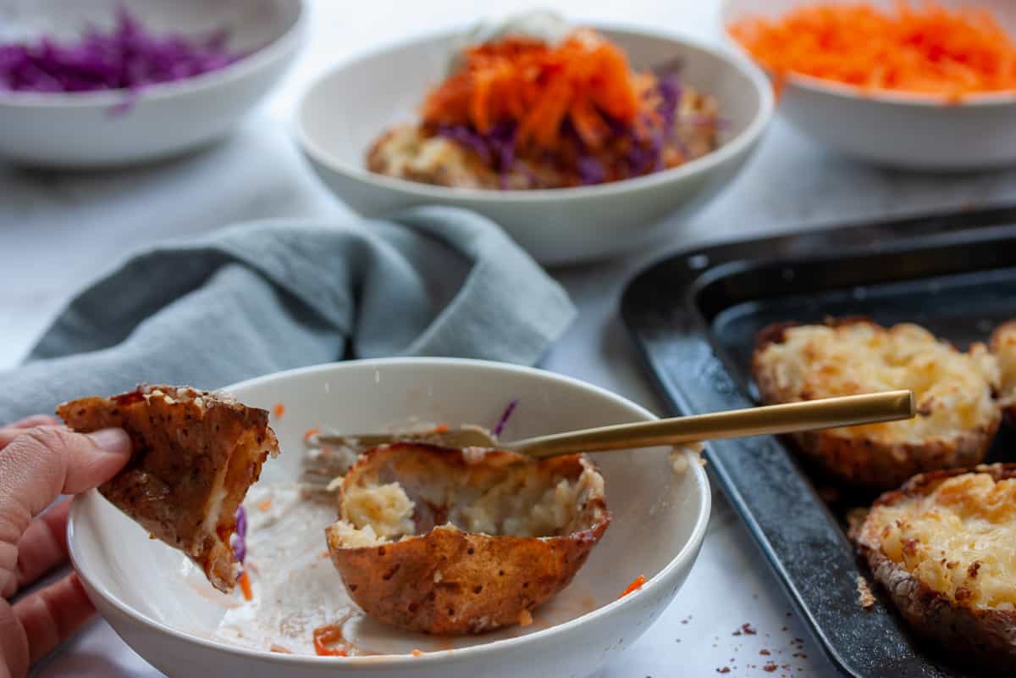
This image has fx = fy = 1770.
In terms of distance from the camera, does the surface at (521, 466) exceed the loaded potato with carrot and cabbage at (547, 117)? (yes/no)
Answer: No
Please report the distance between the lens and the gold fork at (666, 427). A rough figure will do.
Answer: About 0.56 metres
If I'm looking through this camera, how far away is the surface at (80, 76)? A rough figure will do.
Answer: About 0.85 metres
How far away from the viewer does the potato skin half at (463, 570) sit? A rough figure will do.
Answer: About 0.54 metres
